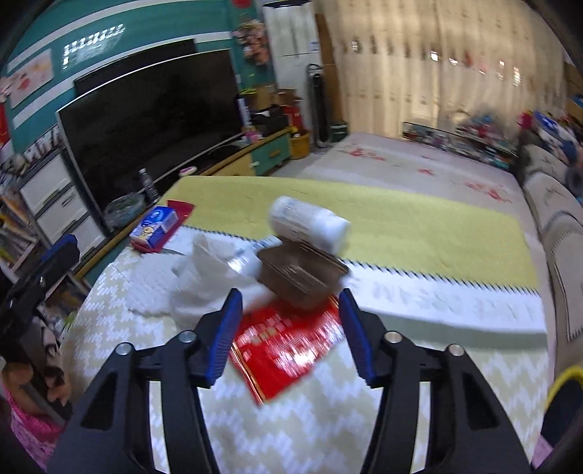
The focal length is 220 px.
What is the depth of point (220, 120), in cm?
165.0
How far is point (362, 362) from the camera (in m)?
0.068
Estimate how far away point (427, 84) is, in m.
1.660
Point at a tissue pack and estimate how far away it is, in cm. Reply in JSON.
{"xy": [155, 224], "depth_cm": 30.6}
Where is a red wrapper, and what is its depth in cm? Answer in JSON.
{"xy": [287, 349], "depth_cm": 16.9}
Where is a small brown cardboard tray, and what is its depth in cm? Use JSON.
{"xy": [302, 271], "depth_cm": 18.0}
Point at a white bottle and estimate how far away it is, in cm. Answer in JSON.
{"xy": [308, 224], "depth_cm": 24.4}
